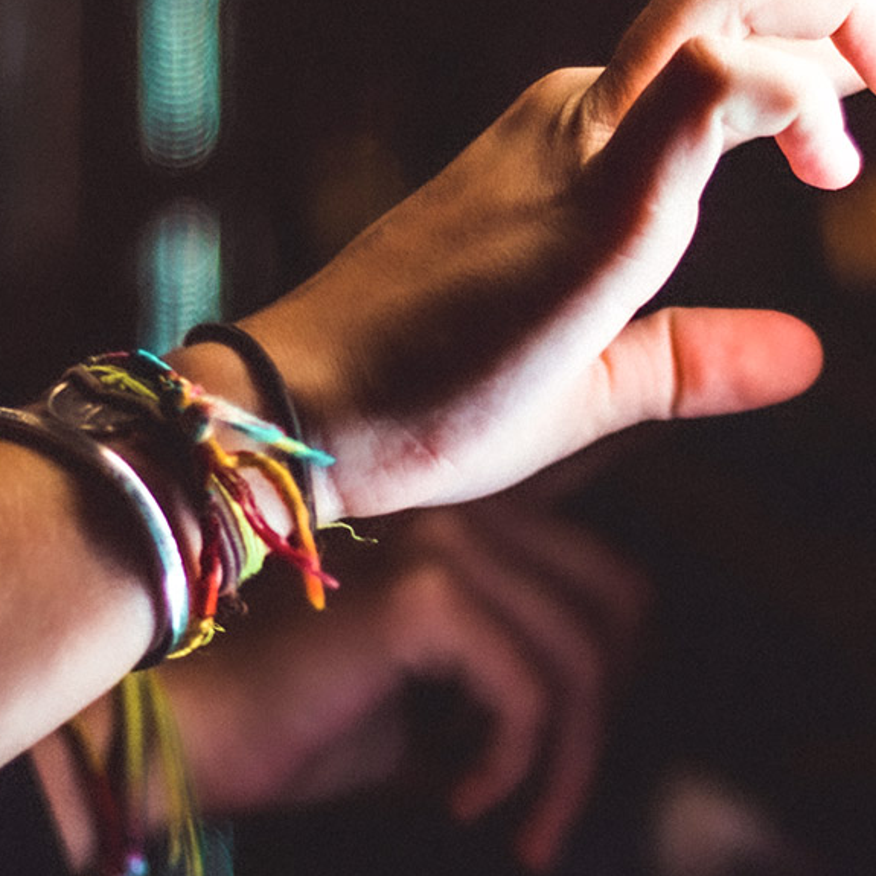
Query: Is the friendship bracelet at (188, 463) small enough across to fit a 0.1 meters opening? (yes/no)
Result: yes
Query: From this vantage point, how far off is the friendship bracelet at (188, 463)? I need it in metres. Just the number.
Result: 0.283
